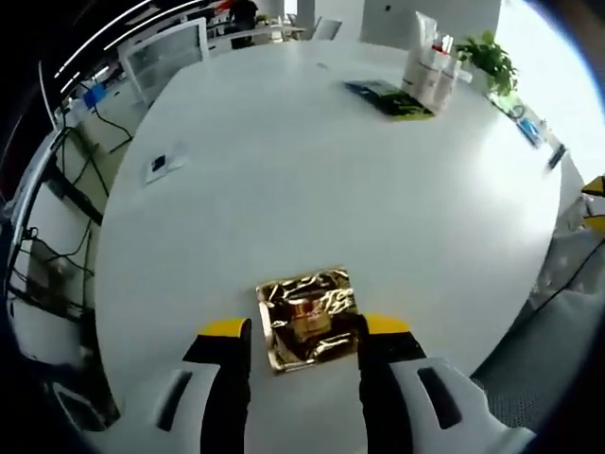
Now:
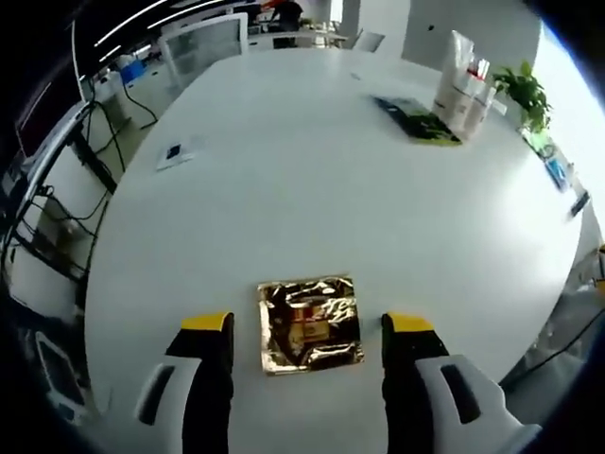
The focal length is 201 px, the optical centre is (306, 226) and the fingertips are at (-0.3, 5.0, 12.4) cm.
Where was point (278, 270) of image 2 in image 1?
[274, 267]
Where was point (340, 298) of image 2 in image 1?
[337, 289]
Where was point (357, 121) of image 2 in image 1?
[332, 108]
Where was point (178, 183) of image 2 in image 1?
[168, 193]
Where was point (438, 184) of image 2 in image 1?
[419, 156]
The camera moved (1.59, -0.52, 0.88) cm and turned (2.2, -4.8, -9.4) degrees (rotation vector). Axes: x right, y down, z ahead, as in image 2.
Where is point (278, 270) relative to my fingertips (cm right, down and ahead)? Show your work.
Match in image 1: (274, 267)
Lens distortion: small
With the camera's turn undone = (274, 267) rotated by (-2.2, 4.8, 9.4) degrees = (284, 270)
Disparity in x = 284 - 278 = 6 px, too small to triangulate
Depth: about 13.6 cm
Right of the camera = (x - centre x) * depth / focal length = (278 - 306) * 13.6 / 201 = -1.9 cm
Down from the camera = (y - centre y) * depth / focal length = (270 - 226) * 13.6 / 201 = 3.0 cm
From the fingertips = (right, down, depth) - fingertips = (-1.9, 3.0, 13.6) - (-0.3, 5.0, 12.4) = (-1.6, -2.0, 1.2) cm
Between the fingers? no
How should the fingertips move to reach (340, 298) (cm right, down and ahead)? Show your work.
Match in image 1: (337, 289)
Lens distortion: small
With the camera's turn undone = (337, 289) rotated by (-2.2, 4.8, 9.4) degrees = (343, 304)
Disparity in y = 304 - 298 = 6 px, too small to triangulate
Depth: about 12.2 cm
Right of the camera: about 2.2 cm
Down from the camera: about 4.6 cm
From the fingertips = (right, down, depth) - fingertips = (2.2, 4.6, 12.2) - (-0.3, 5.0, 12.4) = (2.5, -0.4, -0.2) cm
Between the fingers? maybe
